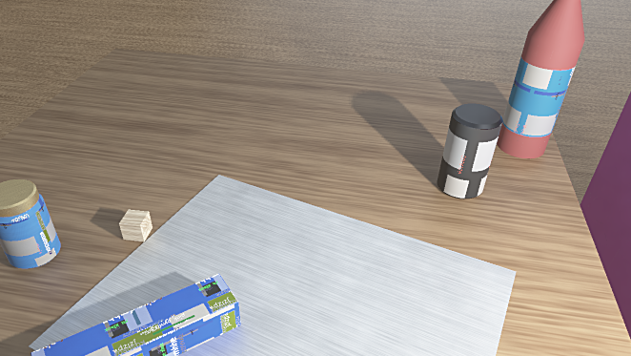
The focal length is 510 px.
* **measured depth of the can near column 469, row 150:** 68.3 cm
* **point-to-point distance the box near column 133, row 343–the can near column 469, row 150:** 47.4 cm
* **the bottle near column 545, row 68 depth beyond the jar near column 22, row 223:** 18.2 cm
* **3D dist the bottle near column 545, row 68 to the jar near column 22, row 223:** 71.2 cm
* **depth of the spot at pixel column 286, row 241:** 64.9 cm
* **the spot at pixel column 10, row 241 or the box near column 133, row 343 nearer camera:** the box near column 133, row 343
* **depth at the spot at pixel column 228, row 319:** 52.2 cm
